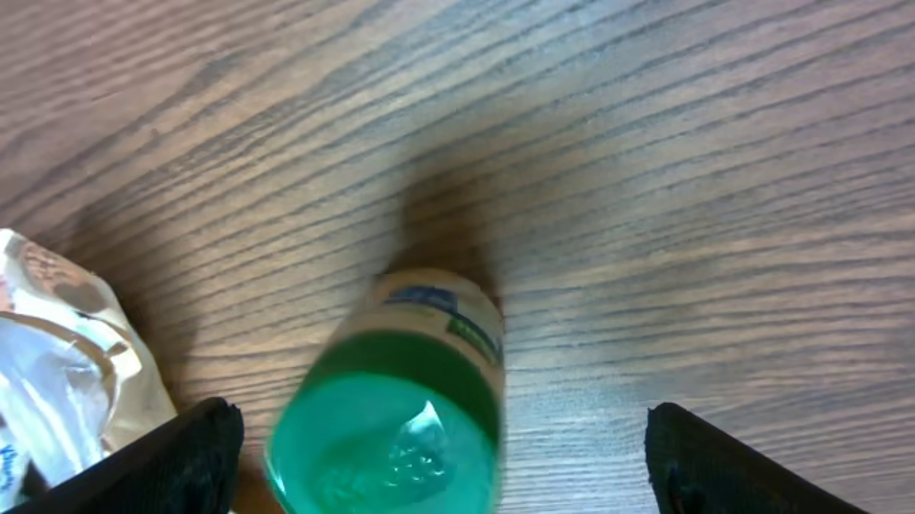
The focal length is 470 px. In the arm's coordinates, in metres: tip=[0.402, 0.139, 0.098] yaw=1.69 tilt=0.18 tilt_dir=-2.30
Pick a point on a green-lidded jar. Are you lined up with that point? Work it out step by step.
Green-lidded jar: at (386, 447)
Spot straight below the gripper: (458, 395)
Gap right in the image ~ -0.015 m
Gap up in the image ~ -0.007 m
Image right, in the arm's axes = (cos(yaw), sin(yaw)) = (cos(1.69), sin(1.69)) = (-0.119, 0.993)
Image up, in the arm's axes = (-sin(yaw), cos(yaw)) = (-0.993, -0.119)
Move = gap right * image right + gap up * image up = -0.015 * (-0.119, 0.993) + (-0.007) * (-0.993, -0.119) = (0.009, -0.014) m
Goal = tip + move = (0.402, 0.139) + (0.009, -0.014) = (0.411, 0.125) m
Length of the move = sqrt(0.009**2 + (-0.014)**2) = 0.017 m
Lined up (within 0.02 m)? 0.017 < 0.02, so yes
